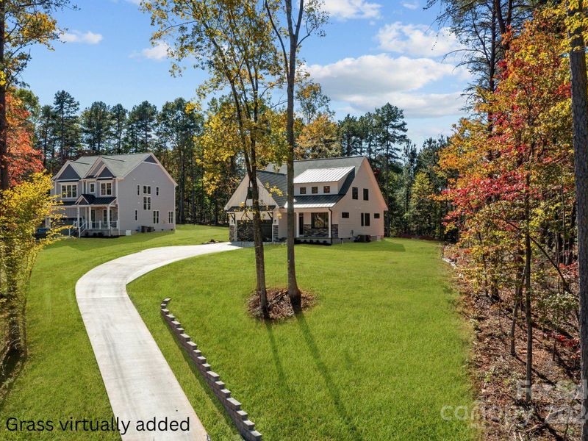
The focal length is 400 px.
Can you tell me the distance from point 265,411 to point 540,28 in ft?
38.3

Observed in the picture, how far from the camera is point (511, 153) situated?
27.1 feet

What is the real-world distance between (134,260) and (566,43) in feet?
68.8

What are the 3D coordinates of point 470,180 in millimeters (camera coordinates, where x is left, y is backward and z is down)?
(-4551, -10389, -1035)

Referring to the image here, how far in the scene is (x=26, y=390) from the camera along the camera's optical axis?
920 cm

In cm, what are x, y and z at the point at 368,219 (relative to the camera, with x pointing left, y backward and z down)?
(-646, -3478, -9)

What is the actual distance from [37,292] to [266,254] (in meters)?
10.8

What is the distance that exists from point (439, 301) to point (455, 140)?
7.01 m

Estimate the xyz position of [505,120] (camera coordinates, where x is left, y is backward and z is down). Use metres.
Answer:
(-4.49, -8.54, -2.12)

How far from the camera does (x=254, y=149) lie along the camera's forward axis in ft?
43.3

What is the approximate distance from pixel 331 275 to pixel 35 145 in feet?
183

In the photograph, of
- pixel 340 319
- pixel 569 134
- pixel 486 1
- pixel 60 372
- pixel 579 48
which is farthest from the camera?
pixel 486 1

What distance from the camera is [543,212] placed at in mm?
7416

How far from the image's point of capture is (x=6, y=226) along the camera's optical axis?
36.9 feet

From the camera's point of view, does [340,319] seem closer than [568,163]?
No

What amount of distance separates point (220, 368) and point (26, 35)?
1298cm

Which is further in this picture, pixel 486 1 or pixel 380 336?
pixel 486 1

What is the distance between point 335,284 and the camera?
48.0ft

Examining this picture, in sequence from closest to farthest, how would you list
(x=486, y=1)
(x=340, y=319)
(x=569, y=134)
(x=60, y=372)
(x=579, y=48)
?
(x=579, y=48) < (x=569, y=134) < (x=60, y=372) < (x=340, y=319) < (x=486, y=1)

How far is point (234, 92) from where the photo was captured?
13.4 metres

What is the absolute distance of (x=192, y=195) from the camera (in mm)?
56995

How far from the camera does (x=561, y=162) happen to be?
7.90m

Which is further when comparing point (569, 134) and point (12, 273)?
point (12, 273)
